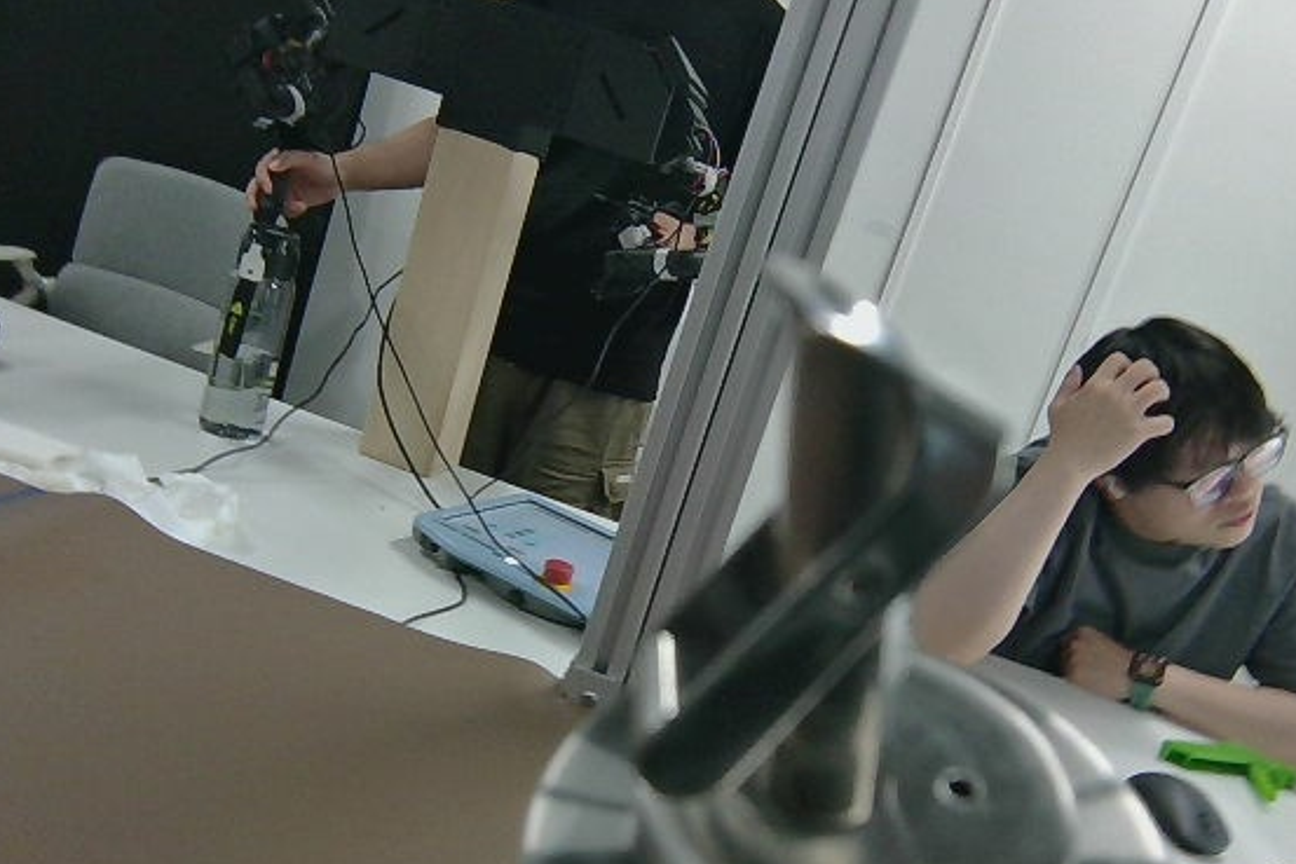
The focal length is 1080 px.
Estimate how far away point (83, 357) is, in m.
1.335
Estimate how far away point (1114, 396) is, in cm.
107.8
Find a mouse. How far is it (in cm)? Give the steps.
Pixel: (1182, 808)
Edge pixels: (1156, 771), (1210, 853)
Apparent size = √((1210 - 1156)² + (853 - 771)²) = 98 px
Physical size ≈ 9.0 cm
Depth = focal length · physical size / apparent size = 1080 · 9.0 / 98 = 99.2 cm
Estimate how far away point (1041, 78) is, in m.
2.332
